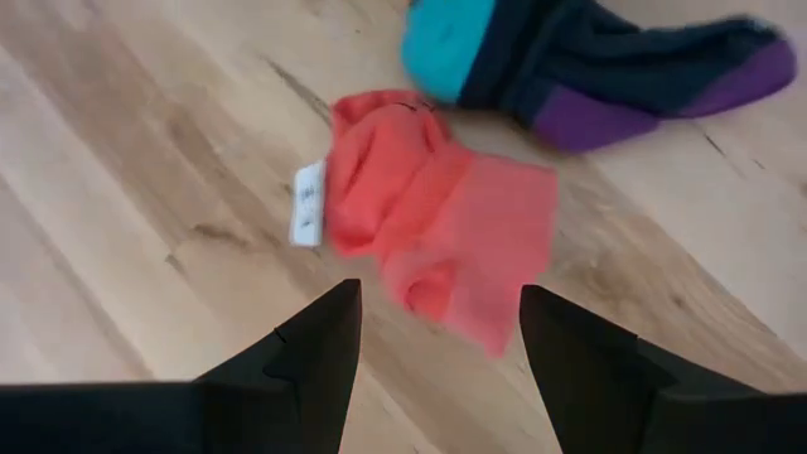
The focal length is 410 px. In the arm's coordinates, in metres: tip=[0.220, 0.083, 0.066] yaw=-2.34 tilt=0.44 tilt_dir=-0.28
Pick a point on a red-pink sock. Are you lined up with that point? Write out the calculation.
Red-pink sock: at (435, 220)
Where the gripper would land: (454, 286)
Error right in the image ≈ -0.007 m
Error up in the image ≈ 0.023 m
Image right, in the arm's axes = (cos(yaw), sin(yaw)) = (cos(-2.34), sin(-2.34)) = (-0.696, -0.718)
Image up, in the arm's axes = (-sin(yaw), cos(yaw)) = (0.718, -0.696)
Move = error right × image right + error up × image up = -0.007 × (-0.696, -0.718) + 0.023 × (0.718, -0.696) = (0.021, -0.011) m
New position = tip + move = (0.220, 0.083) + (0.021, -0.011) = (0.241, 0.072) m
Length of the move = √(0.021² + (-0.011)²) = 0.024 m
Lined up (within 0.02 m)? 0.024 ≥ 0.02, so no
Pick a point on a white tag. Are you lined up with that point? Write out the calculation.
White tag: at (305, 203)
Where the gripper would land: (454, 286)
Error right in the image ≈ -0.067 m
Error up in the image ≈ 0.031 m
Image right, in the arm's axes = (cos(yaw), sin(yaw)) = (cos(-2.34), sin(-2.34)) = (-0.696, -0.718)
Image up, in the arm's axes = (-sin(yaw), cos(yaw)) = (0.718, -0.696)
Move = error right × image right + error up × image up = -0.067 × (-0.696, -0.718) + 0.031 × (0.718, -0.696) = (0.069, 0.027) m
New position = tip + move = (0.220, 0.083) + (0.069, 0.027) = (0.289, 0.110) m
Length of the move = √(0.069² + 0.027²) = 0.074 m
Lined up (within 0.02 m)? 0.074 ≥ 0.02, so no
